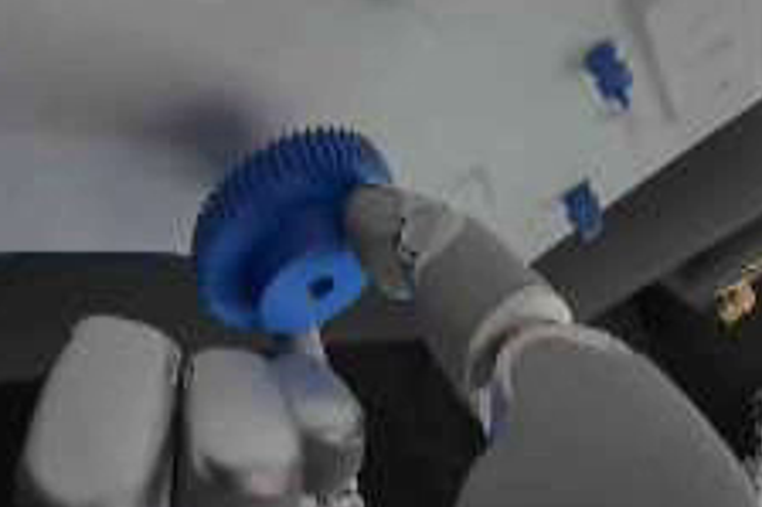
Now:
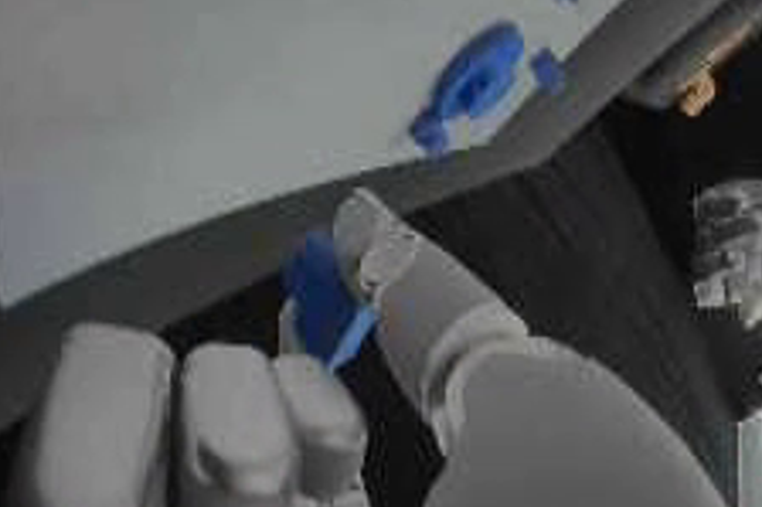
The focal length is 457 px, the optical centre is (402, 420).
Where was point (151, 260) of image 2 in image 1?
[31, 278]
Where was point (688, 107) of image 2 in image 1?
[726, 314]
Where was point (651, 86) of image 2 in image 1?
[693, 281]
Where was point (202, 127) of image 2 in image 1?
[62, 111]
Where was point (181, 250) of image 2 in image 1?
[74, 280]
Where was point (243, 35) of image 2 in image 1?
out of view
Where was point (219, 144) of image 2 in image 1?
[93, 146]
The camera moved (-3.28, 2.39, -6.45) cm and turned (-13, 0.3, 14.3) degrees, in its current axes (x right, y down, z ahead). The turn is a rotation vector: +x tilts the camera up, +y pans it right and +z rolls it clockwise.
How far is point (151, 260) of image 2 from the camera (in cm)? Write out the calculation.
Match in image 1: (31, 278)
Lens distortion: too large to triangulate
Depth by eye ≈ 19.0 cm
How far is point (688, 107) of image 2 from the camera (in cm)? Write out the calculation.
Match in image 1: (726, 314)
Lens distortion: too large to triangulate
Depth by eye ≈ 166.5 cm
